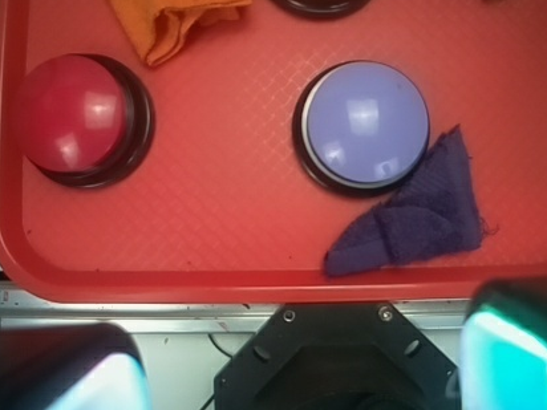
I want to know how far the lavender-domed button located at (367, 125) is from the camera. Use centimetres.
26.8 centimetres or so.
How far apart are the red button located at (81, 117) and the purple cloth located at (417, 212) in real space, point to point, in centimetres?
roughly 21.6 centimetres
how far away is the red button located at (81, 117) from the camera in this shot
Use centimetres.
It's 26.4 centimetres away.
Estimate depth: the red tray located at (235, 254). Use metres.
Roughly 0.294 metres from the viewpoint.
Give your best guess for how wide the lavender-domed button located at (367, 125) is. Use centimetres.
About 8.0 centimetres across.
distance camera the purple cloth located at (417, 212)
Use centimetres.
That's 27.3 centimetres.
